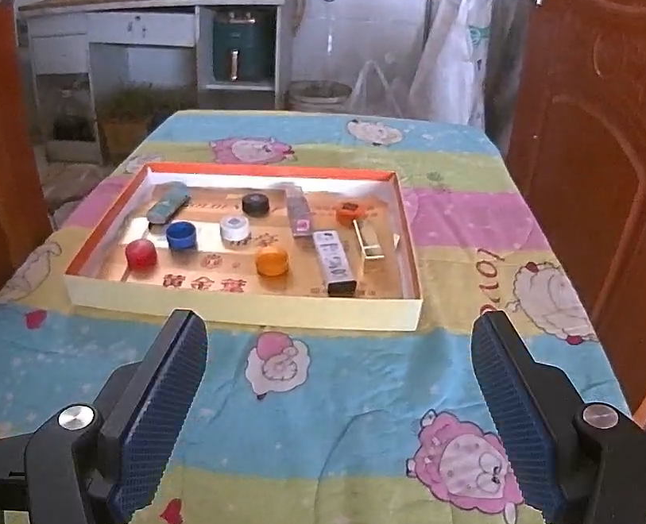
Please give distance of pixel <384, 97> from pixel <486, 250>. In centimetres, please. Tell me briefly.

Close to 112.2 centimetres.

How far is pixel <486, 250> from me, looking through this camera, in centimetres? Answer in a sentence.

It's 48.7 centimetres away.

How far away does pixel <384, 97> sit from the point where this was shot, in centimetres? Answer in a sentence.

It's 148.6 centimetres away.

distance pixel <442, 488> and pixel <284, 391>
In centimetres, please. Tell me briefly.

Just about 12.8 centimetres.

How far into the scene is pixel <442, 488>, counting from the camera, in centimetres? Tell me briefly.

Depth: 27.6 centimetres.

